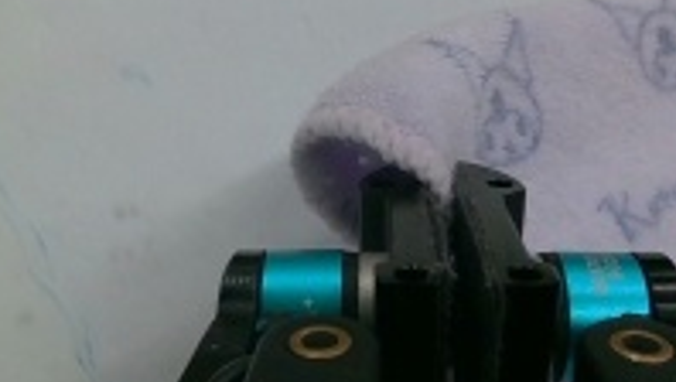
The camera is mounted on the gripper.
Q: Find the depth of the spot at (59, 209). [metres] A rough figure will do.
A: 0.14 metres
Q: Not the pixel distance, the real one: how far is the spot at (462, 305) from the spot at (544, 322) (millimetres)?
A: 13 millimetres
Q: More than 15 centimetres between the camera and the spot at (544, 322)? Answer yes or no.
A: no
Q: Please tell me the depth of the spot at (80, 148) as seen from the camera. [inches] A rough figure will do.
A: 6 inches
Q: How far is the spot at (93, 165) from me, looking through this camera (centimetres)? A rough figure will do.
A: 15 centimetres
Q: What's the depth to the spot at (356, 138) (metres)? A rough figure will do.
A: 0.12 metres
